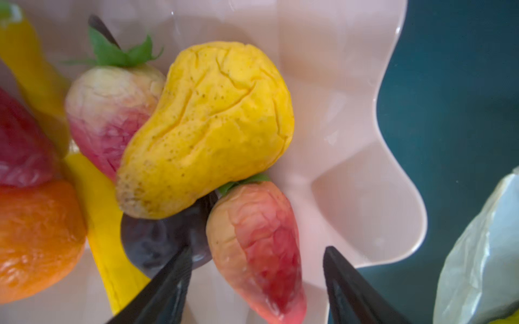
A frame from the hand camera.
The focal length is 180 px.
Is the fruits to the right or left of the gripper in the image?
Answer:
left
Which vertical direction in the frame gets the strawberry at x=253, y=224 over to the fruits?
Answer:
up
